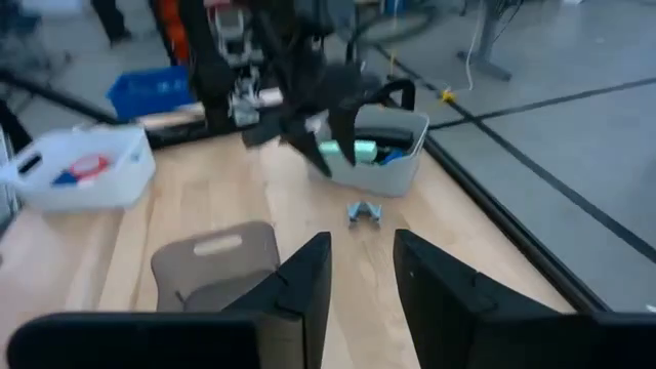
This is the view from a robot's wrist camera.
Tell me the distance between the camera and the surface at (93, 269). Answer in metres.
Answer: 0.463 m
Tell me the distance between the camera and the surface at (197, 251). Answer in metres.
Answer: 0.388 m
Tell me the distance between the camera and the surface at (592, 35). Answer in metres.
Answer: 3.366 m
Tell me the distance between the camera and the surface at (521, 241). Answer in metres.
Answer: 0.431 m
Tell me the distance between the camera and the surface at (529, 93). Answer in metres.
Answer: 2.549 m
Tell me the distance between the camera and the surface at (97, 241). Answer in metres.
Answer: 0.505 m
